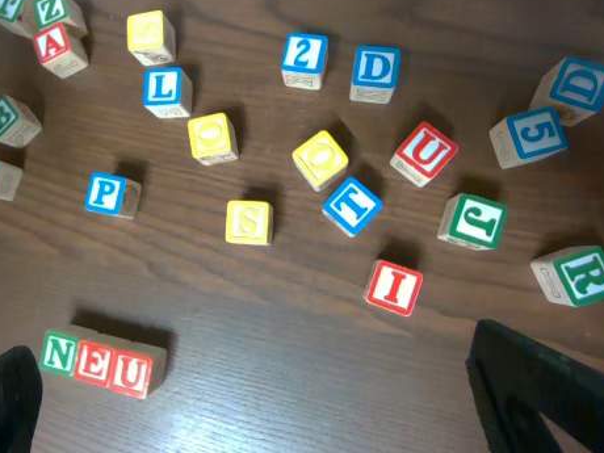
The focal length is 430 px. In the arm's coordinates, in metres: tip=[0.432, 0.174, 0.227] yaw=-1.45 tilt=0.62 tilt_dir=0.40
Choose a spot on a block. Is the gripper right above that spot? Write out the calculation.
Block: at (528, 138)
Going straight down, the gripper lands at: (301, 312)
Error right in the picture ~ 0.151 m
Error up in the picture ~ 0.114 m
Picture right, in the arm's axes = (cos(yaw), sin(yaw)) = (cos(-1.45), sin(-1.45)) = (0.121, -0.993)
Picture up, in the arm's axes = (-sin(yaw), cos(yaw)) = (0.993, 0.121)
Move = error right * picture right + error up * picture up = 0.151 * (0.121, -0.993) + 0.114 * (0.993, 0.121) = (0.131, -0.136) m
Goal = tip + move = (0.432, 0.174) + (0.131, -0.136) = (0.563, 0.038) m
Length of the move = sqrt(0.131**2 + (-0.136)**2) = 0.189 m
Lined up (within 0.02 m)? 0.189 >= 0.02, so no
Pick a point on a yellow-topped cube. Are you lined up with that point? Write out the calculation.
Yellow-topped cube: at (321, 159)
Going straight down, the gripper lands at: (301, 312)
Error right in the picture ~ 0.018 m
Error up in the picture ~ 0.107 m
Picture right, in the arm's axes = (cos(yaw), sin(yaw)) = (cos(-1.45), sin(-1.45)) = (0.121, -0.993)
Picture up, in the arm's axes = (-sin(yaw), cos(yaw)) = (0.993, 0.121)
Move = error right * picture right + error up * picture up = 0.018 * (0.121, -0.993) + 0.107 * (0.993, 0.121) = (0.108, -0.005) m
Goal = tip + move = (0.432, 0.174) + (0.108, -0.005) = (0.540, 0.169) m
Length of the move = sqrt(0.108**2 + (-0.005)**2) = 0.108 m
Lined up (within 0.02 m)? 0.108 >= 0.02, so no
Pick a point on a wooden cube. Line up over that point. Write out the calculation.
Wooden cube: at (578, 280)
Going straight down, the gripper lands at: (301, 312)
Error right in the picture ~ 0.171 m
Error up in the picture ~ 0.024 m
Picture right, in the arm's axes = (cos(yaw), sin(yaw)) = (cos(-1.45), sin(-1.45)) = (0.121, -0.993)
Picture up, in the arm's axes = (-sin(yaw), cos(yaw)) = (0.993, 0.121)
Move = error right * picture right + error up * picture up = 0.171 * (0.121, -0.993) + 0.024 * (0.993, 0.121) = (0.045, -0.167) m
Goal = tip + move = (0.432, 0.174) + (0.045, -0.167) = (0.477, 0.007) m
Length of the move = sqrt(0.045**2 + (-0.167)**2) = 0.173 m
Already lined up (within 0.02 m)? 0.173 >= 0.02, so no
